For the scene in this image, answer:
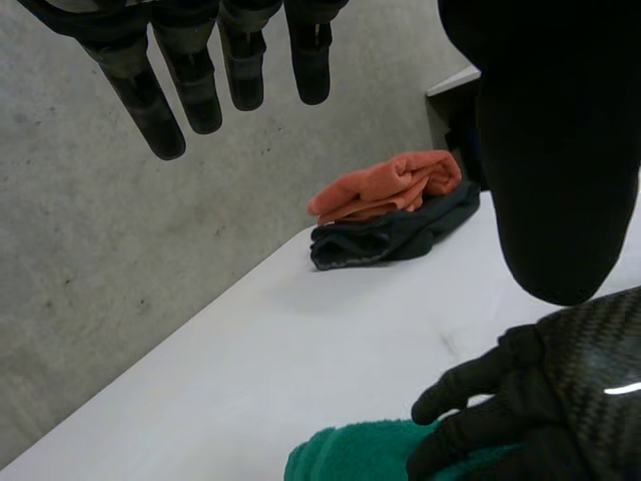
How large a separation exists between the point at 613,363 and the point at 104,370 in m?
0.664

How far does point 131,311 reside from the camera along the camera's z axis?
650 mm

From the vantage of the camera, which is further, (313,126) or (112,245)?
(313,126)

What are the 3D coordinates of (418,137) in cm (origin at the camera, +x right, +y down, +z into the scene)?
(38.2, -42.0, 155.3)

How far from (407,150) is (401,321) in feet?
3.761

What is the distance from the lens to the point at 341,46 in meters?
1.201

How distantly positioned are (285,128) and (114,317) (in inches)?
23.17

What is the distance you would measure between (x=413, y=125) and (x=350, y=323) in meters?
1.237

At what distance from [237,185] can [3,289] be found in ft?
1.465

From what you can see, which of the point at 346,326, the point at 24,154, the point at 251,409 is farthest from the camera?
the point at 24,154

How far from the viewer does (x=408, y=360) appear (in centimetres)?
37.5

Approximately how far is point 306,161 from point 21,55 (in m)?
0.611

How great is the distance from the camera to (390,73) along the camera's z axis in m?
1.428

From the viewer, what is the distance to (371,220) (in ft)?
1.940

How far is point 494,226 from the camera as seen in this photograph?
0.564 metres

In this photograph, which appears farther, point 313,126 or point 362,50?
point 362,50

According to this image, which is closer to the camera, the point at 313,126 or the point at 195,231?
the point at 195,231

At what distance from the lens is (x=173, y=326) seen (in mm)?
701

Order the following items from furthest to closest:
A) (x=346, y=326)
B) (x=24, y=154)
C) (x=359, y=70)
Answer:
1. (x=359, y=70)
2. (x=24, y=154)
3. (x=346, y=326)

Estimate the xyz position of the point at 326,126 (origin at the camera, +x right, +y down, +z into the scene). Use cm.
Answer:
(1.3, -32.9, 110.3)

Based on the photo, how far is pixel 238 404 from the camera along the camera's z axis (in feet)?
1.361

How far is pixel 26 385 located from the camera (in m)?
0.532

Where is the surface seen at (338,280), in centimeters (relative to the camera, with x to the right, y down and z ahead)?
(2.5, 5.5, 60.5)
